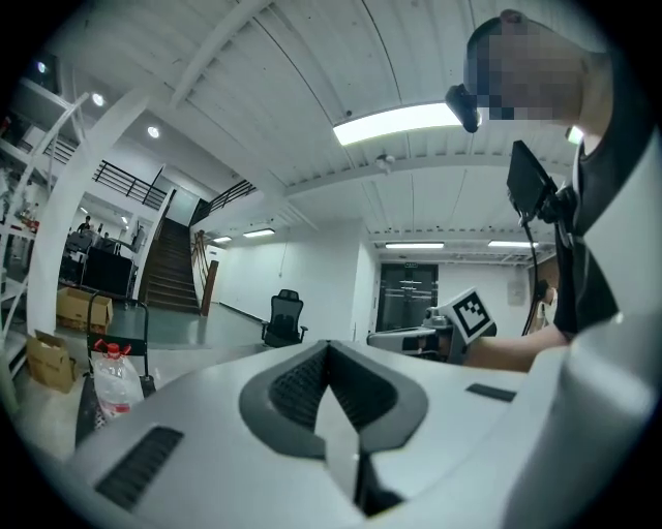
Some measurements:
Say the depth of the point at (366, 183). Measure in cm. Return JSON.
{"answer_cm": 218.9}
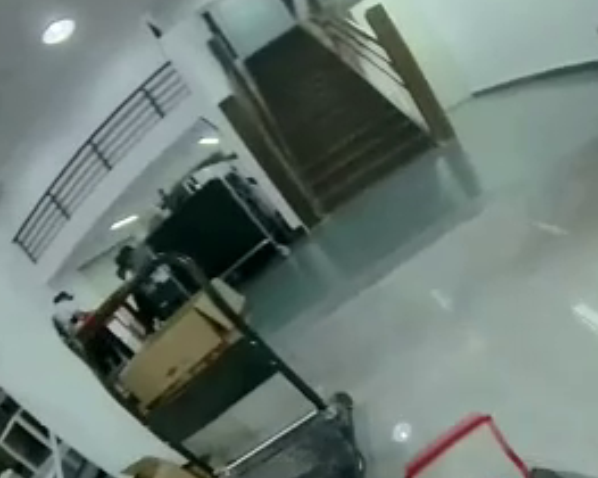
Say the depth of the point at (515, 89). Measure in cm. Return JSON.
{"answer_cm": 314.4}
